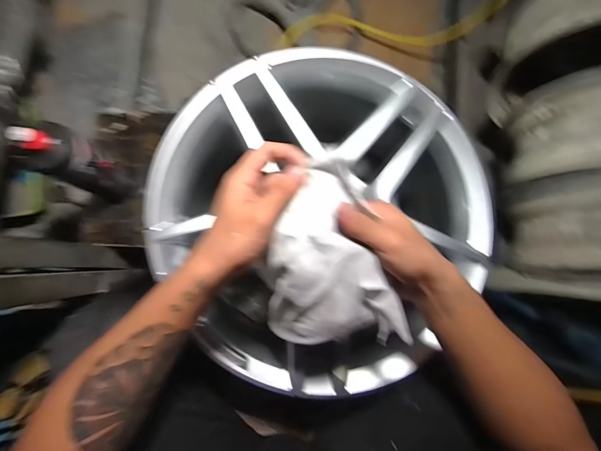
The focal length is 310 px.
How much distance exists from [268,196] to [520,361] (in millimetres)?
298

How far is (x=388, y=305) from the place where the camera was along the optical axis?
0.324 metres

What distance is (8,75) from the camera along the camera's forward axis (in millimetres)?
620

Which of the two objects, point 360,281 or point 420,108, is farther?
point 420,108

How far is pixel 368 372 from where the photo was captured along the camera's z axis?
47.1 cm

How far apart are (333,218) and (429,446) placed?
34.6cm

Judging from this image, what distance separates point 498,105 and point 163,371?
3.009 ft

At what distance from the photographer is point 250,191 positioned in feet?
0.943

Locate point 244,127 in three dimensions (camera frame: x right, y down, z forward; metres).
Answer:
(-0.083, -0.146, 0.465)

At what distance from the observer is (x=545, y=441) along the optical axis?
30.7 cm

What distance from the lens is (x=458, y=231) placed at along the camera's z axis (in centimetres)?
51.7

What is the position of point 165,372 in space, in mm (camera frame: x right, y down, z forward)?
(-129, 141, 301)

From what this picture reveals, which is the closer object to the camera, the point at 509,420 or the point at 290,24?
the point at 509,420

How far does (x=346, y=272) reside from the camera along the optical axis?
314 mm

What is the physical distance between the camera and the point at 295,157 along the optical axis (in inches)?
12.05

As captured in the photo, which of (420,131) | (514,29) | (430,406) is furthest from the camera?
(514,29)

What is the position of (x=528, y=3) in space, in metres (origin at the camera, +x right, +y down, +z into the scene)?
(0.525, -0.511, 0.724)

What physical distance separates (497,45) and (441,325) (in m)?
0.851

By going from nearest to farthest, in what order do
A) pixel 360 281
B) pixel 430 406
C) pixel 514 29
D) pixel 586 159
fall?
pixel 360 281, pixel 430 406, pixel 586 159, pixel 514 29

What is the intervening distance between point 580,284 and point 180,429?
64.0 centimetres

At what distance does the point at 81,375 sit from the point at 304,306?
20.7 cm

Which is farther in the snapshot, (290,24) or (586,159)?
(290,24)

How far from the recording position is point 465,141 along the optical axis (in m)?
0.490
